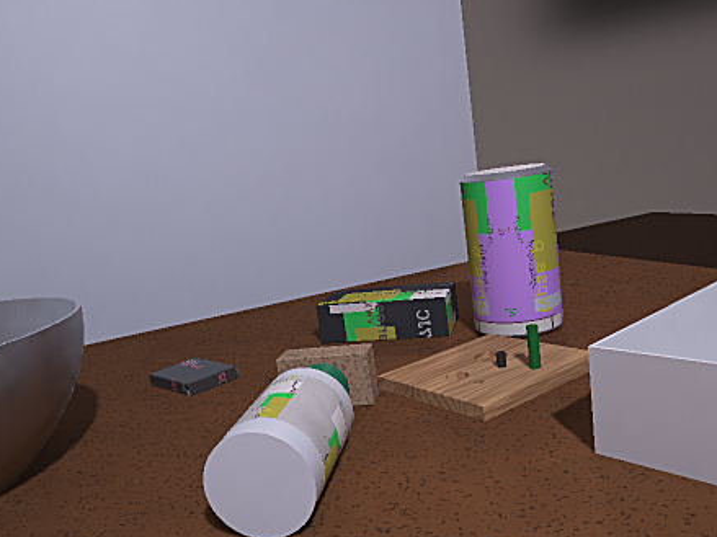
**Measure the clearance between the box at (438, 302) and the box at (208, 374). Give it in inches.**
3.4

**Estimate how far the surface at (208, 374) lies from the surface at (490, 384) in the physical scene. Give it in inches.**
8.3

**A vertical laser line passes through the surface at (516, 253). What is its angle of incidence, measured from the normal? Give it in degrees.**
90

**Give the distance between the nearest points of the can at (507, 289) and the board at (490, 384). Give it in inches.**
0.4

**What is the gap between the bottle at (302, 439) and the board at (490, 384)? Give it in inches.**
1.9

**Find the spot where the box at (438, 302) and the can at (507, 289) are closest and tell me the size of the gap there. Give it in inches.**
0.8

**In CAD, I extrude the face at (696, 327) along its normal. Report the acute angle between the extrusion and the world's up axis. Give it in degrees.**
90

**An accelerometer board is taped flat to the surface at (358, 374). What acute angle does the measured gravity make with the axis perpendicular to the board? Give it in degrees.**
90

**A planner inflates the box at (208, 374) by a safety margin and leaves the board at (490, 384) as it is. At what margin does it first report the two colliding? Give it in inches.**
4.8

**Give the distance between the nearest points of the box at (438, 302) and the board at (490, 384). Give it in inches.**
1.8

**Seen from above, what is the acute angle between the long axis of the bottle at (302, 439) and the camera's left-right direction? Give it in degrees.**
79

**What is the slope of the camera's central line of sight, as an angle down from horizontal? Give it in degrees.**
9

